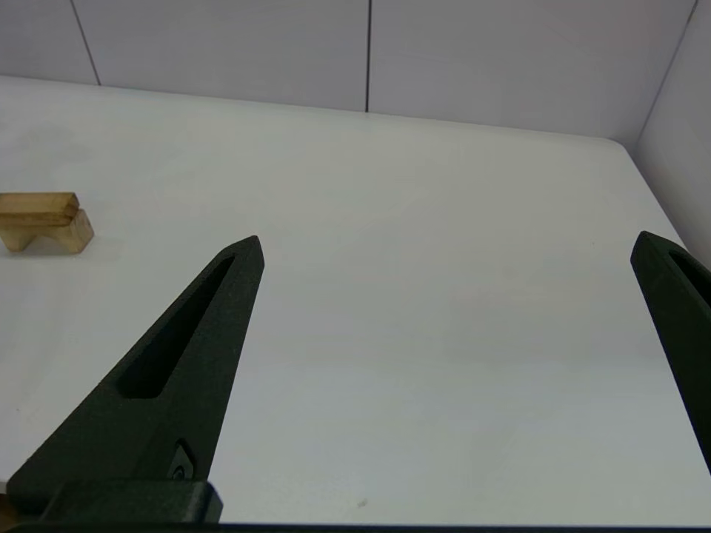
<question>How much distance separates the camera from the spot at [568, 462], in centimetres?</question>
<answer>26.9 cm.</answer>
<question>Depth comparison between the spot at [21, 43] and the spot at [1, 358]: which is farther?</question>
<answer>The spot at [21, 43].</answer>
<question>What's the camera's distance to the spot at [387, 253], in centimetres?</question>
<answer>42.8 cm.</answer>
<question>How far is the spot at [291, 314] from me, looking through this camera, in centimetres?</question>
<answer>36.8 cm.</answer>
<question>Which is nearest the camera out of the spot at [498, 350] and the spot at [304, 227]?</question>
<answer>The spot at [498, 350].</answer>
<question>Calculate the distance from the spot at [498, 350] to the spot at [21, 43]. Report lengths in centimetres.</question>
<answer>74.1 cm.</answer>
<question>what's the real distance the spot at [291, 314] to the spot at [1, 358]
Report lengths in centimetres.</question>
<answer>18.7 cm.</answer>
